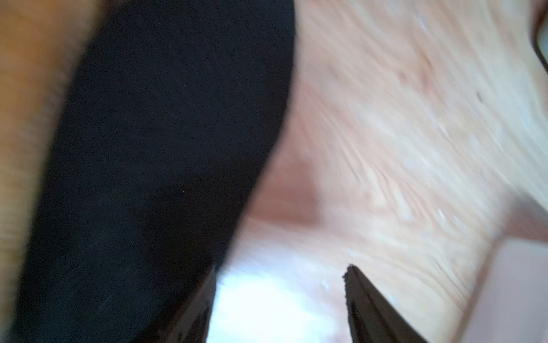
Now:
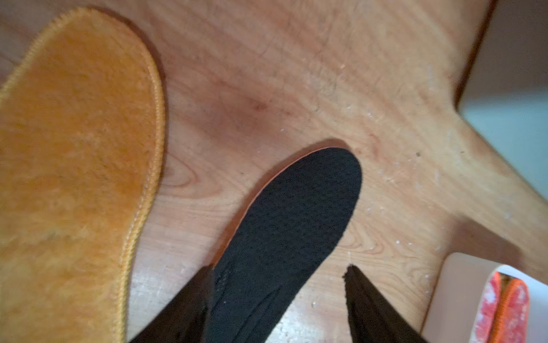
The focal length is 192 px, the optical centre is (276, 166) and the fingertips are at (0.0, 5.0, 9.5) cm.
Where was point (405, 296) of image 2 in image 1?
[443, 289]
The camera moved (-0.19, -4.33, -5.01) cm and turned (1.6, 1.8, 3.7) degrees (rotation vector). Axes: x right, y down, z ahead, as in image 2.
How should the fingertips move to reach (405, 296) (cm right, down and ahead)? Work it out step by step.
In image 1: (443, 289)
Lens distortion: small
Without the rotation = (443, 289) rotated by (-1.6, -1.8, -3.7) degrees = (443, 282)
Parallax in x = 443 - 405 = 38 px
Pixels from centre = 443 - 276 = 167 px
Depth = (focal length * move right - pixels from centre * move ahead) / parallax = (192 * (-0.19) - 167 * (-5.01)) / 38 = (-36.48 - (-836.67)) / 38 = 800.19 / 38 = 21.1 cm
Right of the camera ~ 14.1 cm
Down from the camera ~ 13.5 cm
From the fingertips = (right, down, depth) - fingertips = (14.1, 13.5, 21.1) - (0.0, 5.0, 9.5) = (14.1, 8.5, 11.6) cm
Between the fingers? no
